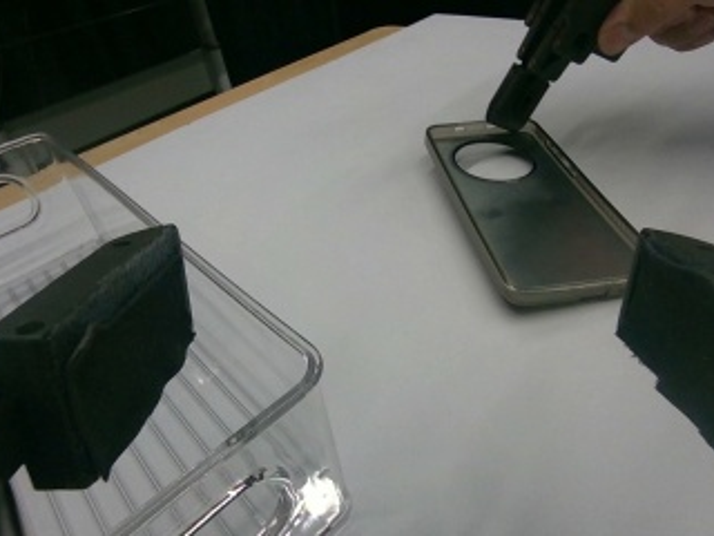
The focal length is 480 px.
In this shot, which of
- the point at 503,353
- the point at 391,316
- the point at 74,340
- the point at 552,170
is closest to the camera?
the point at 74,340

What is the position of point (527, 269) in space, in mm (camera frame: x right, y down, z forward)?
(85, 1, 238)

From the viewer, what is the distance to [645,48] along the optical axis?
46.5 centimetres

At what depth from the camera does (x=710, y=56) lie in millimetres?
429

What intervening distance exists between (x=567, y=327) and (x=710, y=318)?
0.473 feet

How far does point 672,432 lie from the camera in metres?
0.167

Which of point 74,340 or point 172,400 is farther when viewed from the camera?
point 172,400

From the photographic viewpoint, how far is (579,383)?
0.187 m

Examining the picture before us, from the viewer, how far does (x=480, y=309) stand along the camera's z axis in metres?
0.226

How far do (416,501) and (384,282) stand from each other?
113mm

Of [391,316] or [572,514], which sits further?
[391,316]

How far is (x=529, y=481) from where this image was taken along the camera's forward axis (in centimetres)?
16.1

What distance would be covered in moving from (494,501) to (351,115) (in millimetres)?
347

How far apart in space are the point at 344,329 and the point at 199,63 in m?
1.816

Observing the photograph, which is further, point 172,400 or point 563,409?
point 172,400

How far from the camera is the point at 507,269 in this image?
239 millimetres

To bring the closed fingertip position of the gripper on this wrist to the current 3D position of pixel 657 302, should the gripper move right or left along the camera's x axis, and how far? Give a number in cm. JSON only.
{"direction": "right", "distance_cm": 3.9}

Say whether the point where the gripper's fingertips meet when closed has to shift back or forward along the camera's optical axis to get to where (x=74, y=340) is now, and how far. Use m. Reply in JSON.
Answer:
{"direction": "back", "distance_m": 0.047}

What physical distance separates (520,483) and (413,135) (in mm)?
282

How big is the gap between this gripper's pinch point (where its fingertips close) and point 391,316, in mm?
119

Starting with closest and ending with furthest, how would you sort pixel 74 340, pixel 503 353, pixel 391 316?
pixel 74 340
pixel 503 353
pixel 391 316

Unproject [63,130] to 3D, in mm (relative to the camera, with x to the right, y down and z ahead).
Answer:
(-936, -439, 1558)

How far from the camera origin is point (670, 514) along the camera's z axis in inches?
5.78

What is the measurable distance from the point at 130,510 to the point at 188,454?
2.5 centimetres

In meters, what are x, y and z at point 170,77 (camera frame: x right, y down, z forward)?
(-0.659, -0.677, 1.722)

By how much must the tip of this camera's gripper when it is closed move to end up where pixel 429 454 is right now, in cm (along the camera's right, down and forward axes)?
(1.3, 6.1, 6.1)

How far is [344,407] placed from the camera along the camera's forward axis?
7.62 inches
